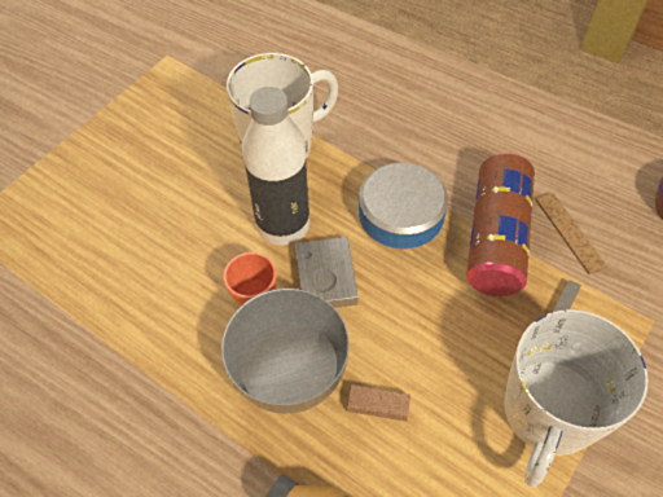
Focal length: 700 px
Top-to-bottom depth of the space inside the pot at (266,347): 4.2 cm
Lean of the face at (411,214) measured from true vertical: 90°
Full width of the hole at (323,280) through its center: 2.5 cm
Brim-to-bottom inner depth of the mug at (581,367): 8.0 cm
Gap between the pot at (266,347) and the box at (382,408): 1.0 cm
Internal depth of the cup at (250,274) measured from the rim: 3.5 cm
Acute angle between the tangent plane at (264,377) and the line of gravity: 90°
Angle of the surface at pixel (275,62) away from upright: 1°
